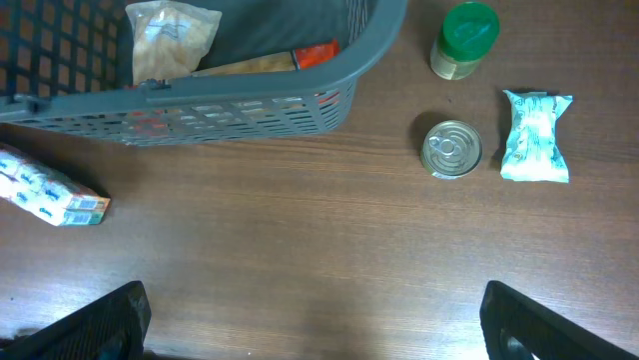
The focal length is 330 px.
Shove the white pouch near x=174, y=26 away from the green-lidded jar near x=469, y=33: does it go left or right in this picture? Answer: left
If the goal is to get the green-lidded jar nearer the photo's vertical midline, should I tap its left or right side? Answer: right
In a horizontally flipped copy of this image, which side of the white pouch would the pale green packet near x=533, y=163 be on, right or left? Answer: left
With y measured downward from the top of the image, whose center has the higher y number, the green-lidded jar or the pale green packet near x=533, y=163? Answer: the pale green packet
